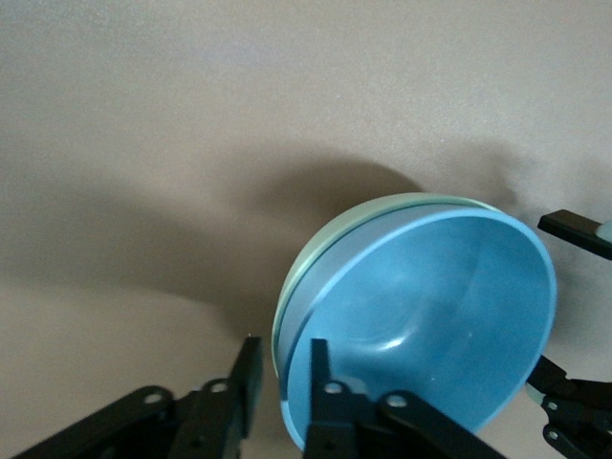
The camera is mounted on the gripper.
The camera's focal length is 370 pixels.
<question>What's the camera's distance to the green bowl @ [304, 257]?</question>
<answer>The camera is 0.147 m from the green bowl @ [304, 257].</answer>
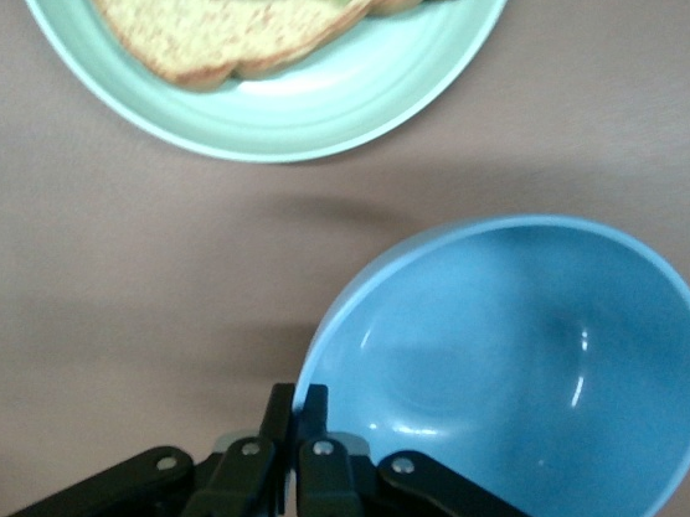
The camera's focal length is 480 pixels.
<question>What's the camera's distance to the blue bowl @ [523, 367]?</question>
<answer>The camera is 0.202 m from the blue bowl @ [523, 367].</answer>
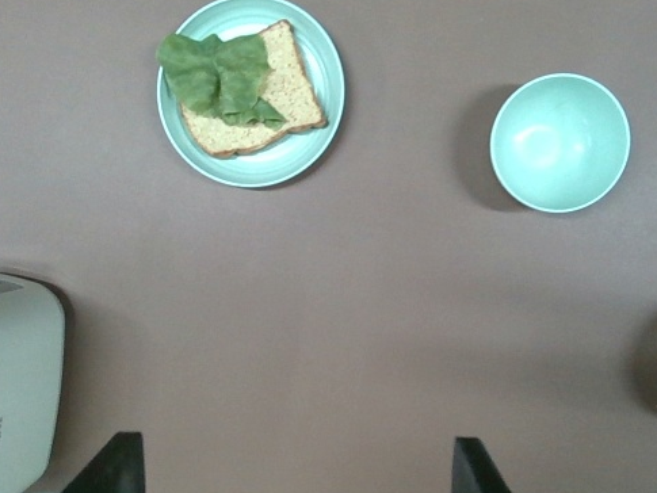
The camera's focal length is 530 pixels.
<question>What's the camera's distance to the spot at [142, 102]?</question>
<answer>The camera is 0.592 m from the spot at [142, 102].</answer>
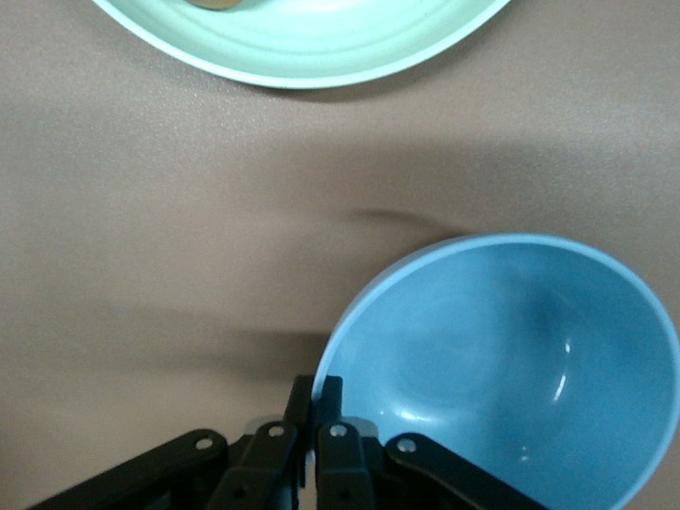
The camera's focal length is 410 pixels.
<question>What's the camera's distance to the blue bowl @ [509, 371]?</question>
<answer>The camera is 0.199 m from the blue bowl @ [509, 371].</answer>
